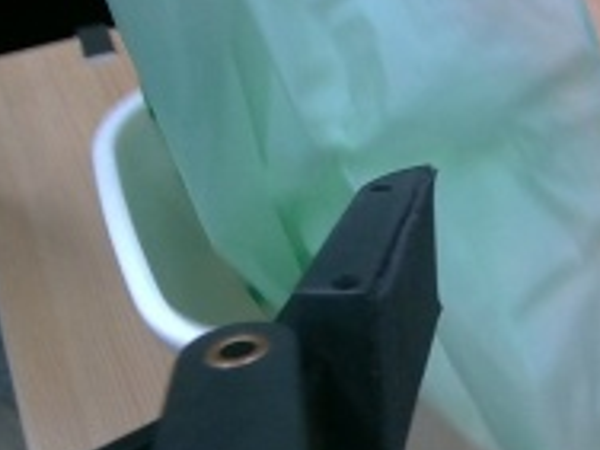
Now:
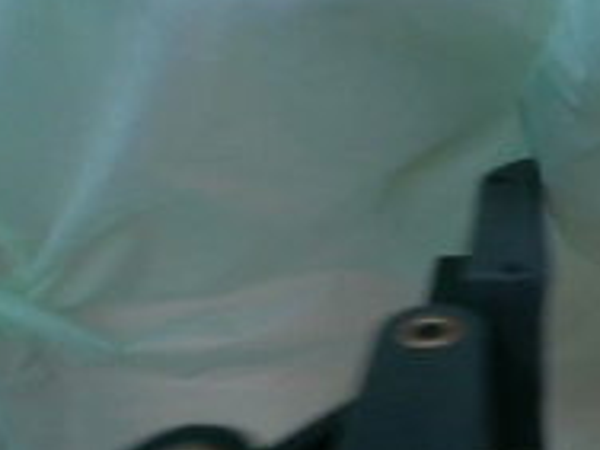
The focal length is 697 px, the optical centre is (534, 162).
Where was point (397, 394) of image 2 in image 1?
on the gripper
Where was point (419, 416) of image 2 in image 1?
on the gripper
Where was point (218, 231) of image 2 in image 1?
out of view
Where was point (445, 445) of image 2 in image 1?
on the gripper
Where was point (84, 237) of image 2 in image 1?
out of view
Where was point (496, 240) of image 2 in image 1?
on the gripper
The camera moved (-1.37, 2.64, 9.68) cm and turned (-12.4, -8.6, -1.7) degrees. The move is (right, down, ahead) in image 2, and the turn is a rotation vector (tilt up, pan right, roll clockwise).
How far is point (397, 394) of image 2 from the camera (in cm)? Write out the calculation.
Same point in image 1: it moves with the camera, so can't triangulate
Depth: about 5.8 cm
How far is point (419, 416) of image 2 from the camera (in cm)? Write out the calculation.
Same point in image 1: it moves with the camera, so can't triangulate
Depth: about 5.5 cm
